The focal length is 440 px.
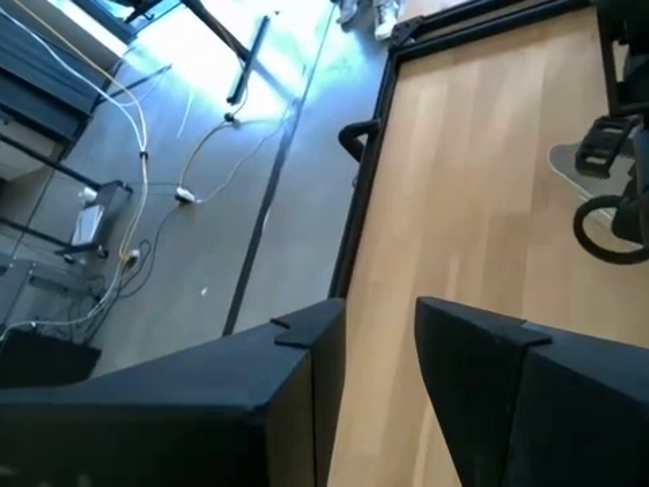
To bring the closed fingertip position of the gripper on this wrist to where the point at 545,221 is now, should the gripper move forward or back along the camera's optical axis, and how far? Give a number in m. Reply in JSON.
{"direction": "forward", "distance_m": 0.395}

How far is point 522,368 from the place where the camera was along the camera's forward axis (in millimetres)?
65

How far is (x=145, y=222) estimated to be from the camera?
2.44 m

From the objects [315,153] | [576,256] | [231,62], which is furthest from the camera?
[231,62]

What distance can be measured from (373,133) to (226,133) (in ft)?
5.99

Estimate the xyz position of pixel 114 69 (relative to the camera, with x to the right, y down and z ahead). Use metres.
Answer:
(-1.614, -1.336, 3.394)

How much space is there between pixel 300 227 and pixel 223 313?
18.76 inches

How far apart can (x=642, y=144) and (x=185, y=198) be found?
2.20 metres

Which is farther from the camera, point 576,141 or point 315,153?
point 315,153

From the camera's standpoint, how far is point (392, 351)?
0.55 meters

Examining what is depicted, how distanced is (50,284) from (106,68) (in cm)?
185.3

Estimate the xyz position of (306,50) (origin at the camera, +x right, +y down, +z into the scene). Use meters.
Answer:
(-0.093, -1.003, 2.279)

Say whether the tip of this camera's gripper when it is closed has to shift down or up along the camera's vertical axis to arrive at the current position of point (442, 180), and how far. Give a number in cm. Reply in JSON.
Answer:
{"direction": "up", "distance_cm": 10.9}

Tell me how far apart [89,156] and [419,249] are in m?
3.34

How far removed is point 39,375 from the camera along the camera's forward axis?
200.6 cm

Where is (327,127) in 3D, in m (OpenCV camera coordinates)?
(0.016, -0.505, 1.916)

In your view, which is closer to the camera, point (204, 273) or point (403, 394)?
point (403, 394)

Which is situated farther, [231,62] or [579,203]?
[231,62]

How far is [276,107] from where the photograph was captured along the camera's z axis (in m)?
2.20

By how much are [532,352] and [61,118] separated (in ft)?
12.73

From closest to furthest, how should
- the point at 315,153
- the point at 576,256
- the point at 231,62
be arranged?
the point at 576,256
the point at 315,153
the point at 231,62

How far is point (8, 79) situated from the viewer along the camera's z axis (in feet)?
9.89

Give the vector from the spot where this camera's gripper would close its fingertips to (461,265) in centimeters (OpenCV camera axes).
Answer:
(15.8, 0.8, 43.3)

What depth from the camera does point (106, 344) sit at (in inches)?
85.69

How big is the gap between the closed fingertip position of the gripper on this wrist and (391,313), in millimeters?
475

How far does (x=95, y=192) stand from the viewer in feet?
8.77

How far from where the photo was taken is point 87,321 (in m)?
2.27
